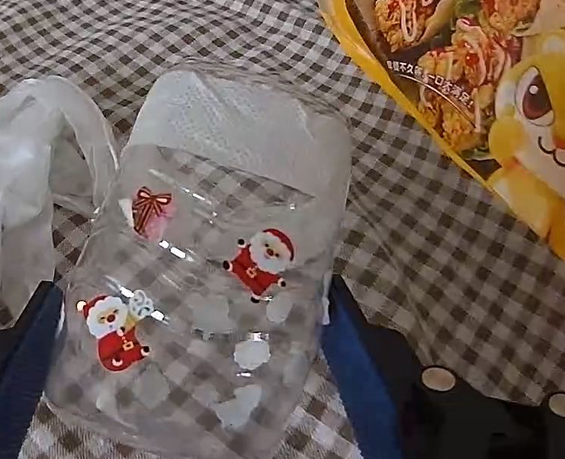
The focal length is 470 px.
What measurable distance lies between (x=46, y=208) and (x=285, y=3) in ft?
0.696

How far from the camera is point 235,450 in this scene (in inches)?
3.94

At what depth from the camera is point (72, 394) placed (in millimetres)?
96

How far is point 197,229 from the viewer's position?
0.107 m

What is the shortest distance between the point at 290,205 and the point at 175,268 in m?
0.032

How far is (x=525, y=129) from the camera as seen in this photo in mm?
129

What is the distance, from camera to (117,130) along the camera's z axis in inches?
8.42

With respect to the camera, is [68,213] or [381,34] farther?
[68,213]

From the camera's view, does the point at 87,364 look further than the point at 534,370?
No

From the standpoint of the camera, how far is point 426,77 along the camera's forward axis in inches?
5.84

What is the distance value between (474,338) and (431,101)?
0.093m

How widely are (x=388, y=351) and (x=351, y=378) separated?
0.037 feet

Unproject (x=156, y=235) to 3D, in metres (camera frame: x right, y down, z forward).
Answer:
(-0.029, 0.002, 0.107)

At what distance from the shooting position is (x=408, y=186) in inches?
8.61

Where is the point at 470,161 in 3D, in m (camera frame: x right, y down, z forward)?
(0.062, -0.020, 0.144)

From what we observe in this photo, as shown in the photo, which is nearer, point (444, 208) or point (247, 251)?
point (247, 251)

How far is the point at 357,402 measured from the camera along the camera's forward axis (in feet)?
0.306
